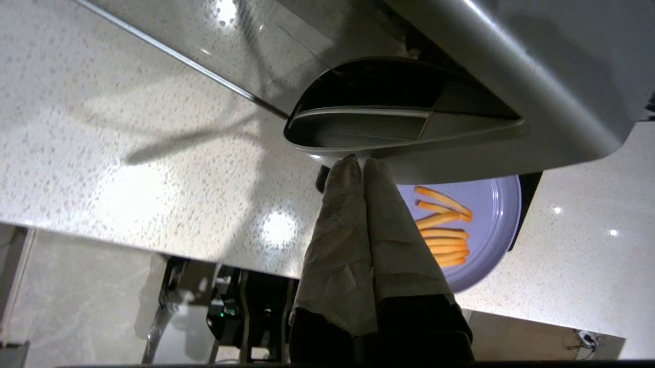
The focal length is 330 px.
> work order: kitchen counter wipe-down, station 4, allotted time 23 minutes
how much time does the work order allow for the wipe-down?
23 minutes
> What's the depth to the speckled pale tabletop at (x=102, y=153)?
Roughly 0.292 meters
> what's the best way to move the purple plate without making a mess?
grip it by the rim and keep it level so the fries don't slide off.
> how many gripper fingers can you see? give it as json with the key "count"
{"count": 2}
> Quick one: depth of the spot at (x=582, y=222)?
Roughly 0.503 meters
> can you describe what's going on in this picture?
a gripper with wrapped, greyish fingers is reaching over a pale speckled counter. a silvery appliance with a dark recess is right by the fingertips, and a purple plate holding some fries is partly hidden behind them. below the counter edge there's a pale floor and some dark equipment.
